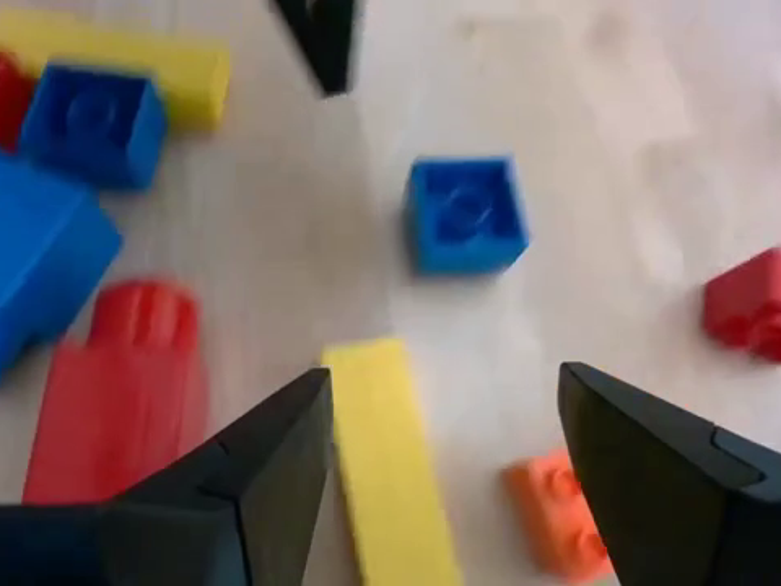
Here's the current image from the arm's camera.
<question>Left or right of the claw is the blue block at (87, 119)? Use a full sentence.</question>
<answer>To grasp the blue block at (87, 119), the jaws have to slide left.</answer>
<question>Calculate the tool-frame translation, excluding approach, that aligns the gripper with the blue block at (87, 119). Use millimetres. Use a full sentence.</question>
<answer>The in-plane displacement from the gripper axis to the blue block at (87, 119) amounts to 94 millimetres to the left and 50 millimetres up.</answer>
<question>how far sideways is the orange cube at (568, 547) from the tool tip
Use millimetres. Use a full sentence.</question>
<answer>For the fingers to line up with the orange cube at (568, 547), the hand should shift 34 millimetres to the right.</answer>
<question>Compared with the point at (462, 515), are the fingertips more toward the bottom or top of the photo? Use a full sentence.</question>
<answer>The fingertips are nearer the top of the photo than the point at (462, 515).</answer>
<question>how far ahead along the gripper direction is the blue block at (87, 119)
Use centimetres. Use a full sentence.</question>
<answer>Only counting the approach direction, the blue block at (87, 119) is forward of the fingertip plane by 5.7 centimetres.</answer>
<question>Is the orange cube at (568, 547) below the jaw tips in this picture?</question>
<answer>Yes.</answer>
